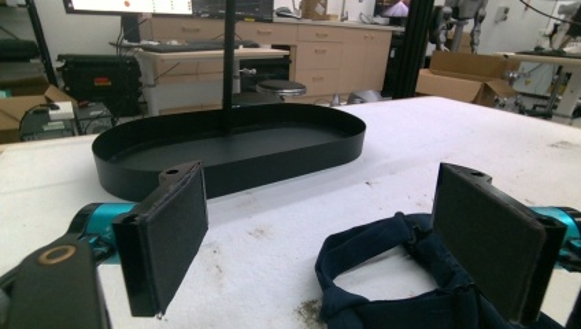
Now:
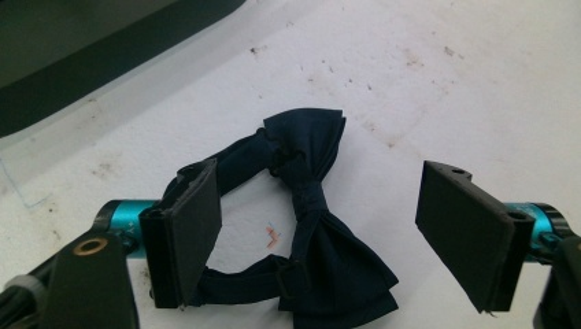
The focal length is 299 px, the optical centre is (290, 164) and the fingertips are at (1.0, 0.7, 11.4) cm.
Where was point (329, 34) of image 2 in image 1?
[425, 182]
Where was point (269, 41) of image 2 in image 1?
[379, 180]
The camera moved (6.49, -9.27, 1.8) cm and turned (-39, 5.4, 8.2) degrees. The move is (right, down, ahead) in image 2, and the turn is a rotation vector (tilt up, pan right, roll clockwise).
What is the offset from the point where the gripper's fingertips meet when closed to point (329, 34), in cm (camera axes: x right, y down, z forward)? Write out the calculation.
Same point in image 1: (425, 182)
Lens distortion: small
Without the rotation = (425, 182) rotated by (39, -5.4, -8.2) degrees = (405, -69)
Disparity in y = -69 - 34 = -103 px
Pixels from centre = -69 - 164 = -233 px
Depth = (focal length * move down - pixels from centre * move ahead) / disparity = (299 * (-9.27) - (-233) * 1.8) / (-103) = (-2771.73 - (-419.4)) / (-103) = -2352.33 / (-103) = 22.8 cm
Right of the camera = (x - centre x) * depth / focal length = (329 - 290) * 22.8 / 299 = 3.0 cm
Down from the camera = (y - centre y) * depth / focal length = (34 - 164) * 22.8 / 299 = -9.9 cm
From the fingertips = (right, down, depth) - fingertips = (3.0, -9.9, 22.8) - (1.0, 0.7, 11.4) = (2.0, -10.6, 11.4) cm
Between the fingers? no
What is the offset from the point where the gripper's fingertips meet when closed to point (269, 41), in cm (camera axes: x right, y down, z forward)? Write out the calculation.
Same point in image 1: (379, 180)
Lens distortion: small
Without the rotation = (379, 180) rotated by (39, -5.4, -8.2) degrees = (350, -65)
Disparity in y = -65 - 41 = -106 px
Pixels from centre = -65 - 164 = -229 px
Depth = (focal length * move down - pixels from centre * move ahead) / disparity = (299 * (-9.27) - (-229) * 1.8) / (-106) = (-2771.73 - (-412.2)) / (-106) = -2359.53 / (-106) = 22.3 cm
Right of the camera = (x - centre x) * depth / focal length = (269 - 290) * 22.3 / 299 = -1.6 cm
Down from the camera = (y - centre y) * depth / focal length = (41 - 164) * 22.3 / 299 = -9.2 cm
From the fingertips = (right, down, depth) - fingertips = (-1.6, -9.2, 22.3) - (1.0, 0.7, 11.4) = (-2.6, -9.9, 10.9) cm
Between the fingers? no
